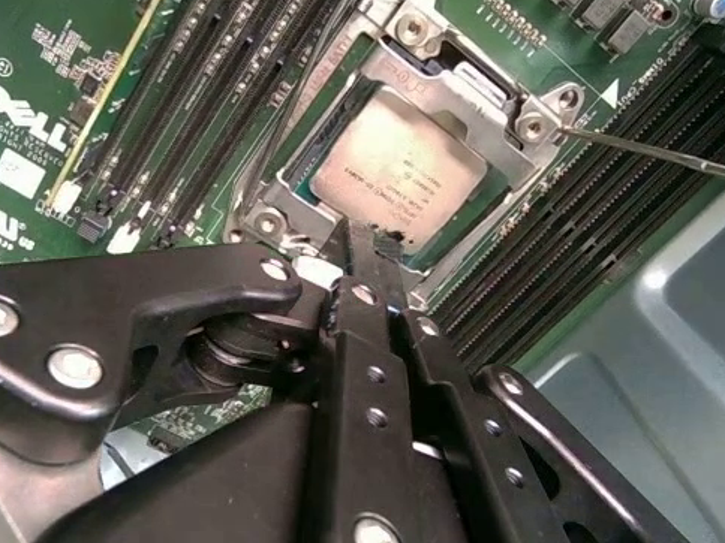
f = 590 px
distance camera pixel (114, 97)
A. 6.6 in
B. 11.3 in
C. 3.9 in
A
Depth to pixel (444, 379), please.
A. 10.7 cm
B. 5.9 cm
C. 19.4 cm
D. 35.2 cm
A
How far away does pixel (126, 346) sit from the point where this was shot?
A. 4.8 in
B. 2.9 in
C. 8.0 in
B
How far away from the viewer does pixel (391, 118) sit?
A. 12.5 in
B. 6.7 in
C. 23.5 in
B
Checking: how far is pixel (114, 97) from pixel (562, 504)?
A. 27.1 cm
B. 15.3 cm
B
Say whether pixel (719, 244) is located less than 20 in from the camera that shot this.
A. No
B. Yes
B
